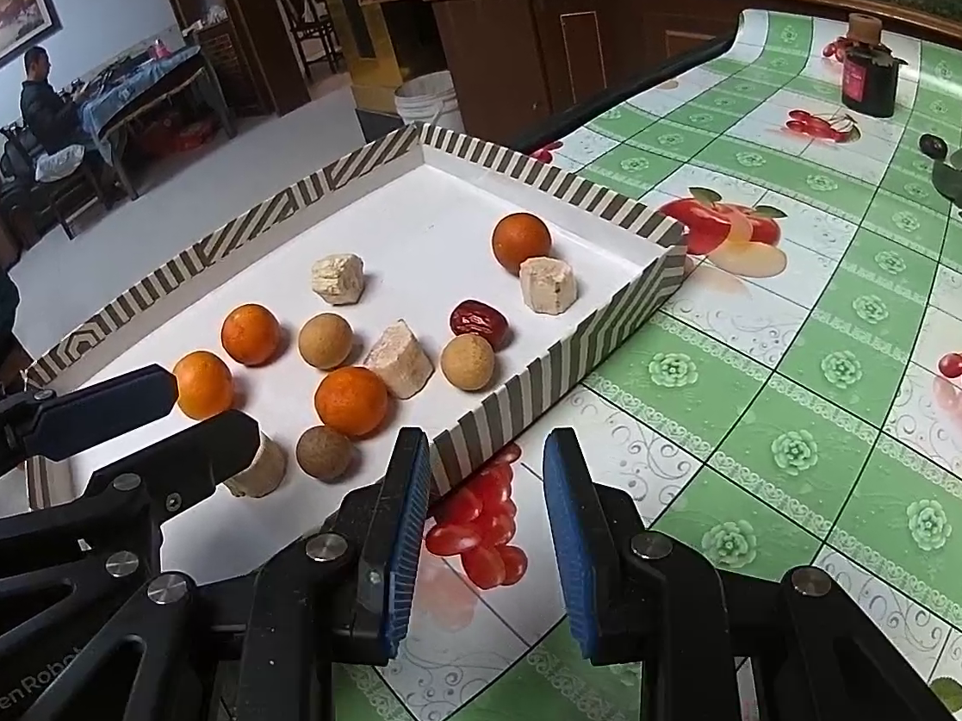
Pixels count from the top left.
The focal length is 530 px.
Q: Please report the distance between the lens and the red date at (x=470, y=315). [inches] Roughly is fine.
A: 10
Q: Give your best guess for how wide the smooth tan ball at (x=326, y=338) is. [inches] Roughly is fine.
A: 1
Q: Please estimate how far the orange at (x=350, y=397) lies from the red date at (x=470, y=315). [inches] Roughly is fine.
A: 3
Q: Is the brown ball at (x=322, y=451) nearer the camera than the smooth tan ball at (x=326, y=338), or is it the reverse?
A: brown ball
